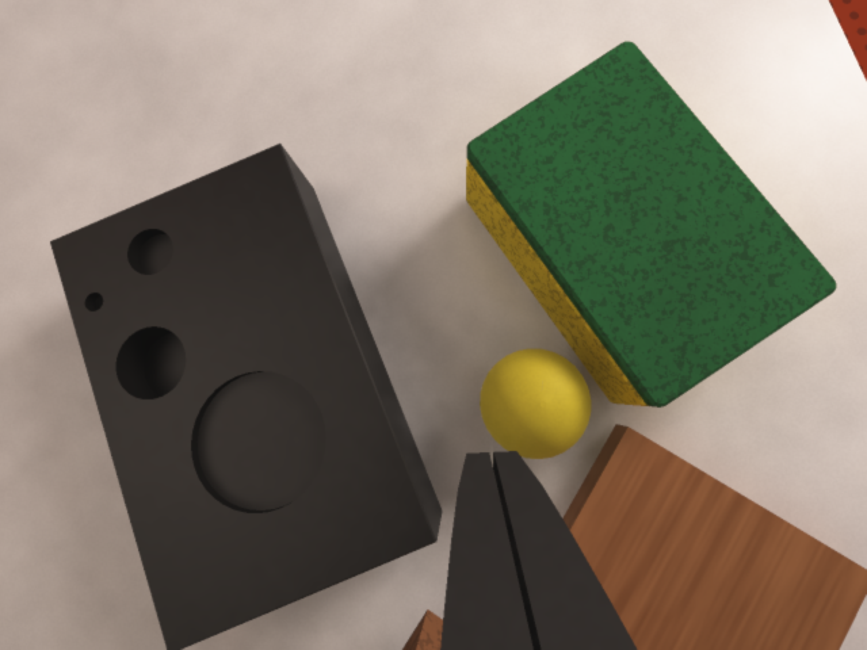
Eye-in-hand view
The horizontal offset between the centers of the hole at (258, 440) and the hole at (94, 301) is 71 mm.
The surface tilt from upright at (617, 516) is 90°.
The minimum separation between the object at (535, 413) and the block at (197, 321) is 26 mm.
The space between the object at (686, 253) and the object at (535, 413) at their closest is 7 mm.
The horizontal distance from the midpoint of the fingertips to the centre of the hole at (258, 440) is 67 mm.
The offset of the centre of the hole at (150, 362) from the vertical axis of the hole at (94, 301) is 28 mm.
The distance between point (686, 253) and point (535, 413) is 63 mm.
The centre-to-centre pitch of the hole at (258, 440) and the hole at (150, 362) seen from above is 43 mm.
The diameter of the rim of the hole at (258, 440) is 41 mm.
